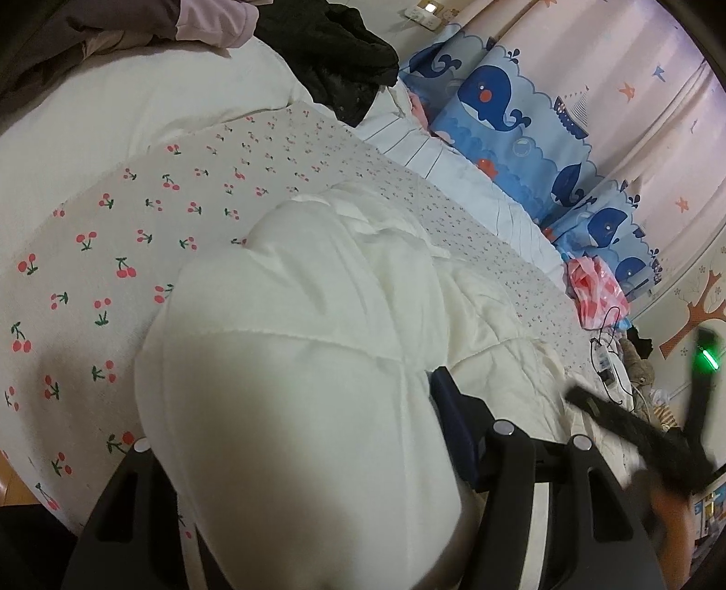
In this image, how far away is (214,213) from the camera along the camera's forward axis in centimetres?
18.1

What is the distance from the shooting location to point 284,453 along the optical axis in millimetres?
50

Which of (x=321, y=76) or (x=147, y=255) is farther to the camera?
(x=321, y=76)

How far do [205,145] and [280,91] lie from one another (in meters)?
0.240

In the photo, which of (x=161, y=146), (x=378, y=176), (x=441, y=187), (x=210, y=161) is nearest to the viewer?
(x=161, y=146)

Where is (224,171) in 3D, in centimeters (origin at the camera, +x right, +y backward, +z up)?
(-12.1, -21.2, 11.0)

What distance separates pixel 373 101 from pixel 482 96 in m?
0.461

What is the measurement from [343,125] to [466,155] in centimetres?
57.7

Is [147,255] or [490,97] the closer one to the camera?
[147,255]

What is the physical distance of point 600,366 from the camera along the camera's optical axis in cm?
67.2

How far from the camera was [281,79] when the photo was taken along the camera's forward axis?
0.352 meters

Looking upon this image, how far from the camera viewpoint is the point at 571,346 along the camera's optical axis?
516 mm

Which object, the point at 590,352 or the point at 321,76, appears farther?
the point at 590,352

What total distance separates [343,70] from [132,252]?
2.018 feet

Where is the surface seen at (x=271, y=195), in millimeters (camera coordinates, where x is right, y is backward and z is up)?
(-85, -242, 92)

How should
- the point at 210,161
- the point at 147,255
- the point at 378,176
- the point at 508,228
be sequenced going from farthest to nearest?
the point at 508,228
the point at 378,176
the point at 210,161
the point at 147,255

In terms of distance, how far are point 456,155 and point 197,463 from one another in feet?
3.257

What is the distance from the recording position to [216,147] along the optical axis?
0.711 feet

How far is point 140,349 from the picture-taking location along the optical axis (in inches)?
3.87

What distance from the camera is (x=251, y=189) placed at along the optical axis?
0.748ft

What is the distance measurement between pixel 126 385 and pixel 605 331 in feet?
4.174

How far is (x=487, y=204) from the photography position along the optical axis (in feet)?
2.339

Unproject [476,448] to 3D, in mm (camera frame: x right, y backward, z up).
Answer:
(31, -65, -42)
